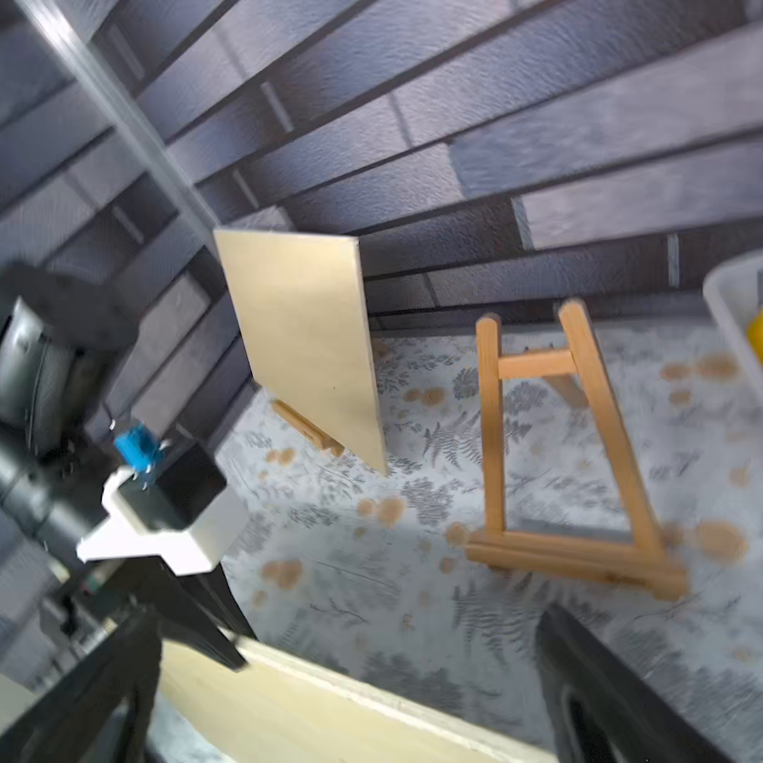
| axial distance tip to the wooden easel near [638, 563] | 215 millimeters |
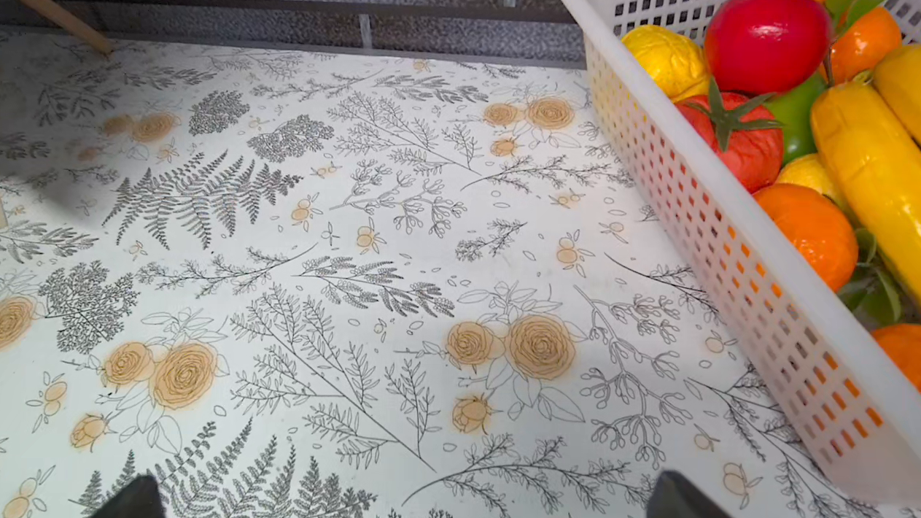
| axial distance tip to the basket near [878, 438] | 68 millimeters |
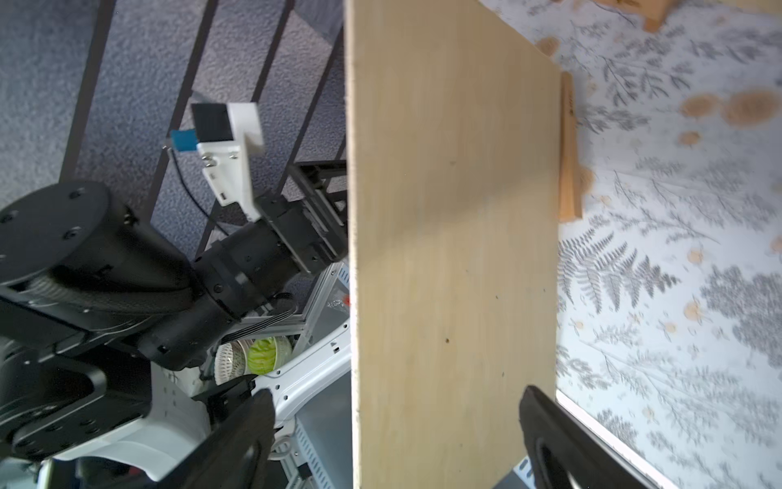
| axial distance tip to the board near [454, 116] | 188 millimeters |
